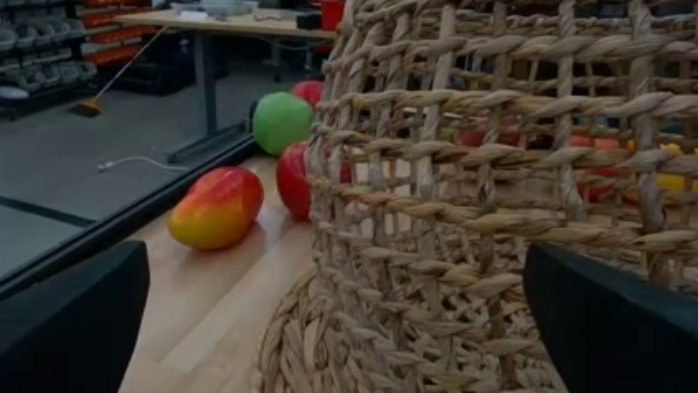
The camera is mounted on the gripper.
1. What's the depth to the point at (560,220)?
Approximately 15.0 centimetres
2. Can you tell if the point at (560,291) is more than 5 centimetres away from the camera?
Yes
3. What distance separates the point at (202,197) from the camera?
Approximately 44.5 centimetres
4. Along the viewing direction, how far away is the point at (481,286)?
Approximately 16.0 centimetres
